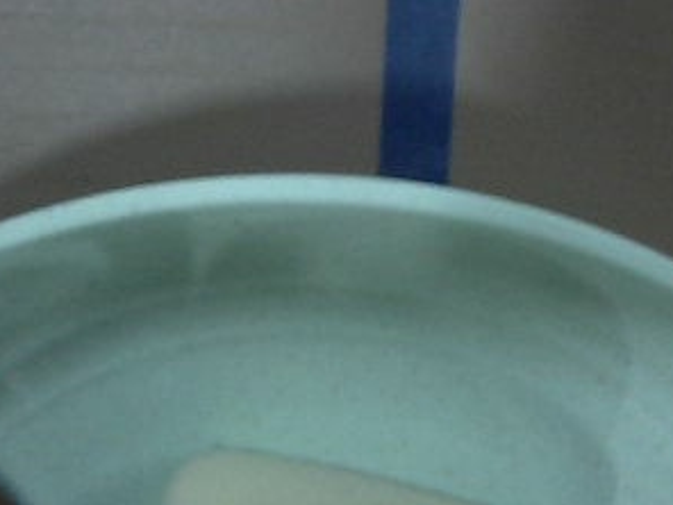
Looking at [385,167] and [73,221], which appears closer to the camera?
[73,221]

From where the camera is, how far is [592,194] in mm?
149

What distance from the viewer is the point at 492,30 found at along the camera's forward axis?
141 mm

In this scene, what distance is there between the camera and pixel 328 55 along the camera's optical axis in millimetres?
143

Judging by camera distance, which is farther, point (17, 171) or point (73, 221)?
point (17, 171)

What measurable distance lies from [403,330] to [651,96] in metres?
0.05

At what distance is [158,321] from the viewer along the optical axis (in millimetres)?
150

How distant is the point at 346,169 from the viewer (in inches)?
5.83

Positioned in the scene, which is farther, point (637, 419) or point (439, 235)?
point (637, 419)

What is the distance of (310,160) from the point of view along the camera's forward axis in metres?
0.15

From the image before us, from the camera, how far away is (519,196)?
150 millimetres

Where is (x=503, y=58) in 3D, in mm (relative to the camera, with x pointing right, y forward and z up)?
(23, 143, 27)

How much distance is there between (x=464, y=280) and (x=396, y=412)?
2.6cm

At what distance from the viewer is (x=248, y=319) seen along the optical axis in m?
0.15

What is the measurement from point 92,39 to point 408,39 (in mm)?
43

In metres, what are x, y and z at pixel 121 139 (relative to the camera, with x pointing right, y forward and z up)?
(-0.030, 0.147, 0.016)

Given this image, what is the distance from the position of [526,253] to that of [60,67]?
0.07 metres

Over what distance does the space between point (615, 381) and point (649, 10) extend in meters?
0.05

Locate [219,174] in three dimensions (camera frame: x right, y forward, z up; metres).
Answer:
(-0.017, 0.148, 0.011)

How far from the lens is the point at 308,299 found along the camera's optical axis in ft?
0.48

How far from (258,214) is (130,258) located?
1.9 cm
